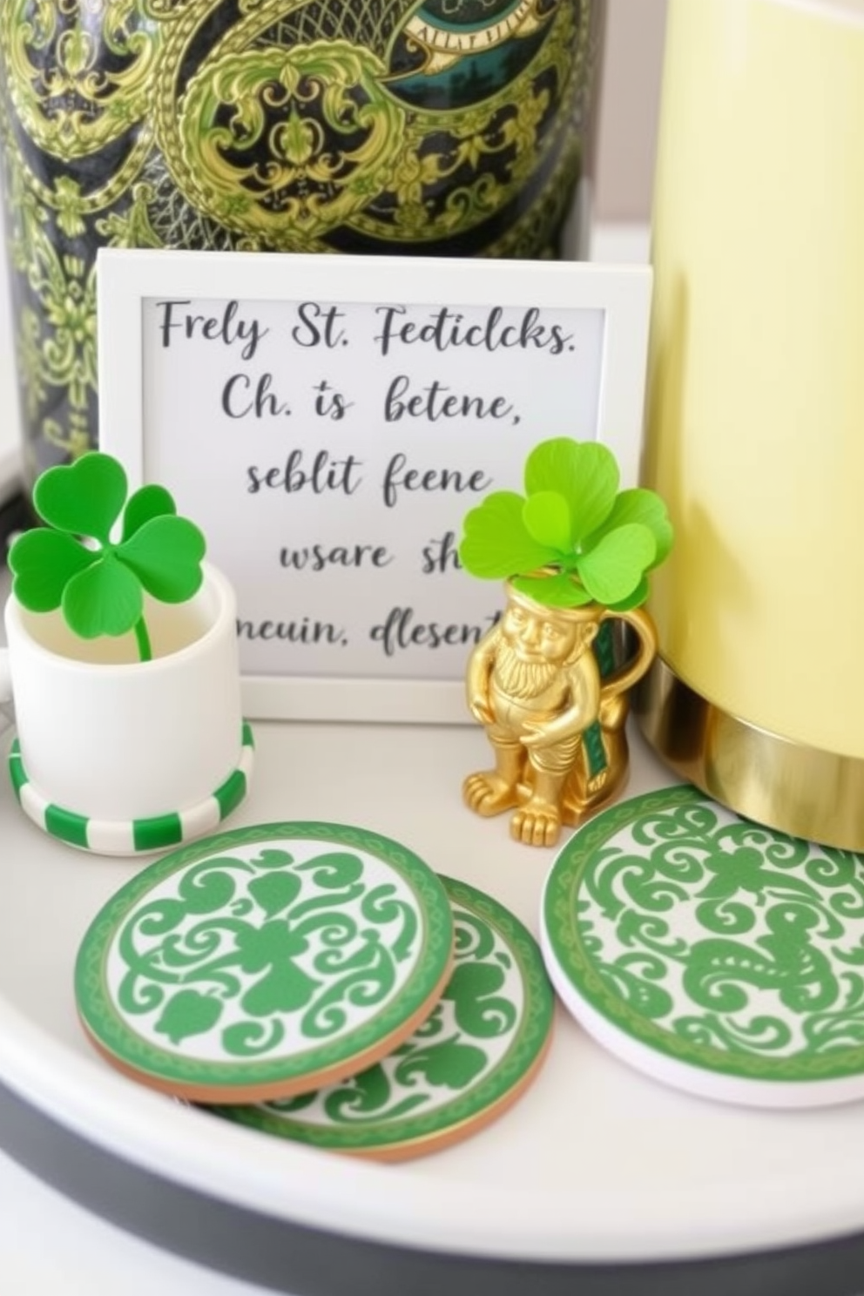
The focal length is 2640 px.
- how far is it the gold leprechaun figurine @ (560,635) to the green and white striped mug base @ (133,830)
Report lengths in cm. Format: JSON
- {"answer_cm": 13.3}
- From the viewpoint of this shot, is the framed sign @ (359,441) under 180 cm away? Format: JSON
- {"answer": true}
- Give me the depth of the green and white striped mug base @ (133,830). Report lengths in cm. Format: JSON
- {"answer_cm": 75.0}
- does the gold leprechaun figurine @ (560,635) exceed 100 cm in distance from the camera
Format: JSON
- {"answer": false}
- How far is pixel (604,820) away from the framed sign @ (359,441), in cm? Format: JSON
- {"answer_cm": 13.6}
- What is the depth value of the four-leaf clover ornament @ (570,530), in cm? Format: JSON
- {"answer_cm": 74.6}
